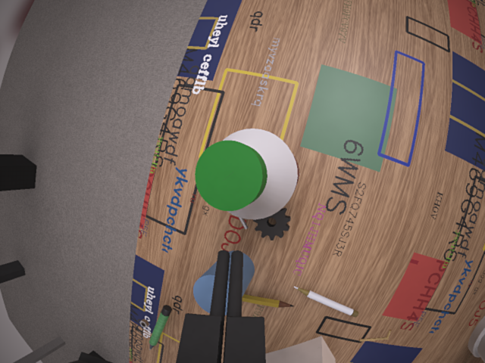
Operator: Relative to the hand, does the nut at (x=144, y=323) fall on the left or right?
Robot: left
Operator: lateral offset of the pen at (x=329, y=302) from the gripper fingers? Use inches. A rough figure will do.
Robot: 4 in right
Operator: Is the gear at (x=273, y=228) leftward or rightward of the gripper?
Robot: right
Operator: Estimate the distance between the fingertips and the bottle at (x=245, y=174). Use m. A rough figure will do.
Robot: about 0.07 m
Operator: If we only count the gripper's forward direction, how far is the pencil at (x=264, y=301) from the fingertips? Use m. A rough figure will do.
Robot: about 0.04 m
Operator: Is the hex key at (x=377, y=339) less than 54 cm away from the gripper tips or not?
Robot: yes
